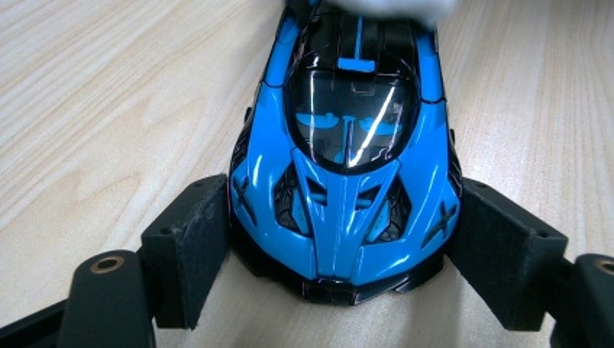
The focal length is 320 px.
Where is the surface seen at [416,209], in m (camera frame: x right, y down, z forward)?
(0.027, 0.009, 0.078)

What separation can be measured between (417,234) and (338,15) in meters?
0.07

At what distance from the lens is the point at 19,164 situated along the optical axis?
0.12 m

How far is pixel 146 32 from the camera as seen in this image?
157 millimetres

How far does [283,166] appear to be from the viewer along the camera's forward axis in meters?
0.08

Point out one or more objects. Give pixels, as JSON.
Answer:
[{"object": "wipe", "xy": [391, 7]}]

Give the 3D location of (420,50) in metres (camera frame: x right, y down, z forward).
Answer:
(0.036, -0.040, 0.100)

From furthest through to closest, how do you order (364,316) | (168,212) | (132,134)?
(132,134) > (364,316) > (168,212)

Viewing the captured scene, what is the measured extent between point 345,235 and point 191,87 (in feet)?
0.34

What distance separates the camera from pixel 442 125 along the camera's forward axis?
88mm

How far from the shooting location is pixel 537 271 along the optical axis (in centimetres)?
6.2

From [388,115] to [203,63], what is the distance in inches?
3.89

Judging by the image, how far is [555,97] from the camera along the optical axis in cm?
13.6

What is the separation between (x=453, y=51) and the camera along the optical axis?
0.15 metres

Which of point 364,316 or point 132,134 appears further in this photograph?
point 132,134

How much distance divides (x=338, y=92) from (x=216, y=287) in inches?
2.76

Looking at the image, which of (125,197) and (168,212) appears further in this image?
(125,197)

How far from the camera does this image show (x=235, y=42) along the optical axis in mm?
153
